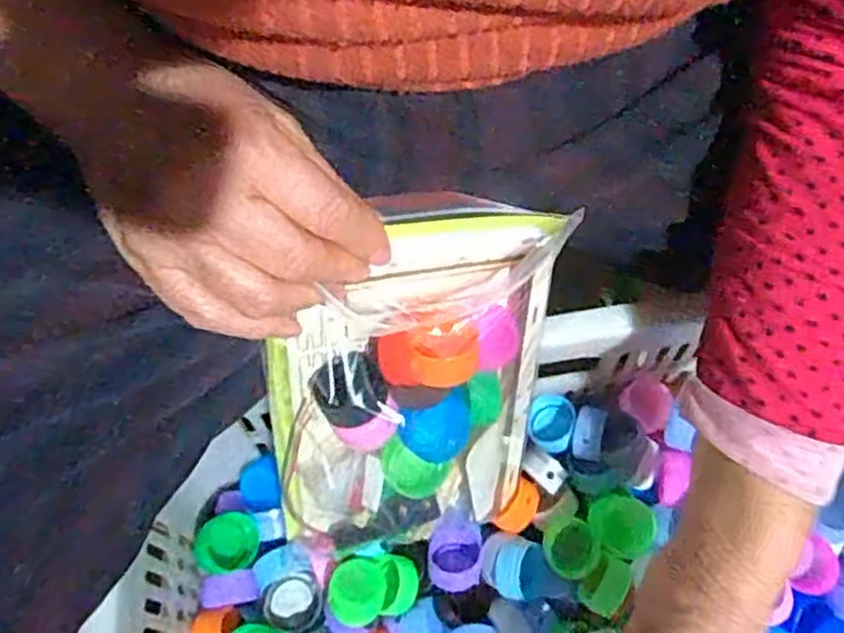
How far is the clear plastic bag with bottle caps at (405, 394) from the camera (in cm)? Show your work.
Edges: (410, 196), (410, 541)
Real size: about 16.9 cm
Size in the image = 541 - 196 = 345 px
Focal length: about 740 px
Depth = focal length * real size / size in the image = 740 * 16.9 / 345 = 36.2 cm
